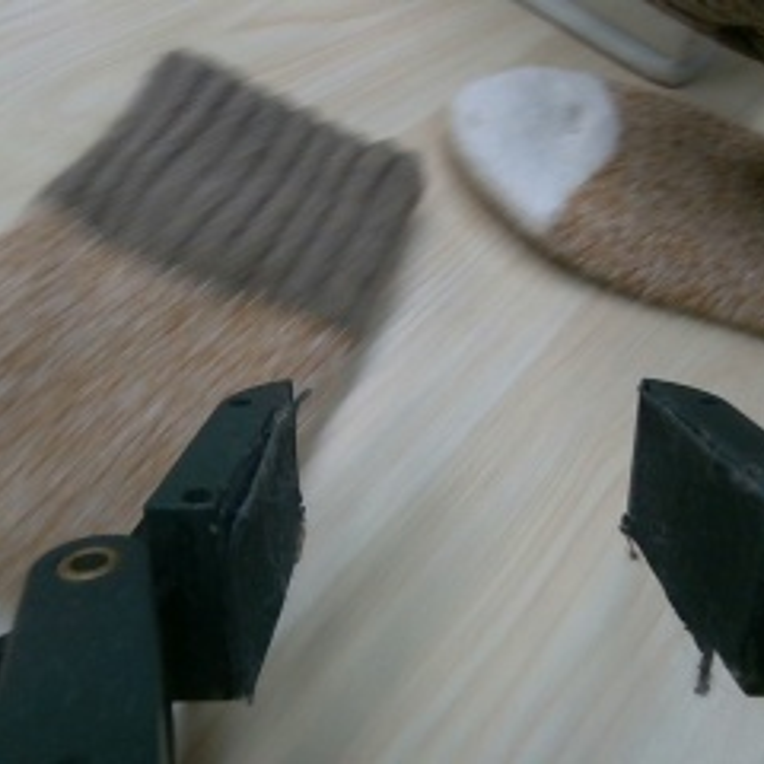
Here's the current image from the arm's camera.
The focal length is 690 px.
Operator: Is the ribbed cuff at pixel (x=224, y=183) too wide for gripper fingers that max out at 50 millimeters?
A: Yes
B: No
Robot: A: Yes
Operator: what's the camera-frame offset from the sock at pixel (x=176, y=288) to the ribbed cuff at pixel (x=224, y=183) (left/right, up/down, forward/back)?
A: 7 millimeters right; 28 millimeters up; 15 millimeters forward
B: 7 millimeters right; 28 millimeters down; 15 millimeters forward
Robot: A: 7 millimeters right; 28 millimeters up; 15 millimeters forward
